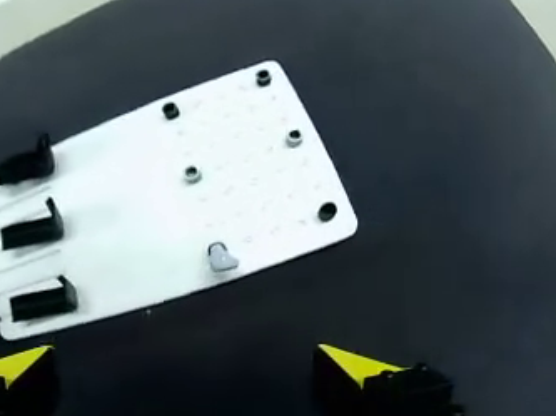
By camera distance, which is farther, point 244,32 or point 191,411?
point 244,32

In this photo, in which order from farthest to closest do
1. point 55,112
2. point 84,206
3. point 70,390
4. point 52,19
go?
point 52,19, point 55,112, point 84,206, point 70,390

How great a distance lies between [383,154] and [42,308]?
11.08 inches

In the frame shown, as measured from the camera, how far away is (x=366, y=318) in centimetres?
23.2

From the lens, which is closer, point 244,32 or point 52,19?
point 244,32

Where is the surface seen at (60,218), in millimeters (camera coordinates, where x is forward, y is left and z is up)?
(244, 171, -6)

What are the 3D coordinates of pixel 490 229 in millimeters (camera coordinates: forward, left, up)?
(253, -177, -14)

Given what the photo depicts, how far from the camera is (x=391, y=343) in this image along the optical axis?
227 mm

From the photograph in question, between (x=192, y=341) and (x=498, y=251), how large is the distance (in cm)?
24.8

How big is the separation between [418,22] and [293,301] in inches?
12.07

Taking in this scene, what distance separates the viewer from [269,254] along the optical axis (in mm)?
242

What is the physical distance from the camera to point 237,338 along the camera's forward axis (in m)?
0.23

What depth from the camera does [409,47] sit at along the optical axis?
306 mm

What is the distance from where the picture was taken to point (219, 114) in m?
0.28

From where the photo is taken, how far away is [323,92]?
0.28m

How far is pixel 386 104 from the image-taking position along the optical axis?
0.28 m

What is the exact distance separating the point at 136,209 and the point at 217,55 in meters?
0.16

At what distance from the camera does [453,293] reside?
0.24 meters

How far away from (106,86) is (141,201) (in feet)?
0.43

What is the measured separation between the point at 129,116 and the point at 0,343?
0.23m

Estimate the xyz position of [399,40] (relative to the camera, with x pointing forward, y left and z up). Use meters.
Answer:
(0.308, -0.128, 0.162)

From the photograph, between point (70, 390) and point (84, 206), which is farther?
point (84, 206)

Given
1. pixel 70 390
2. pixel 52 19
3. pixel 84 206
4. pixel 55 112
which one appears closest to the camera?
pixel 70 390
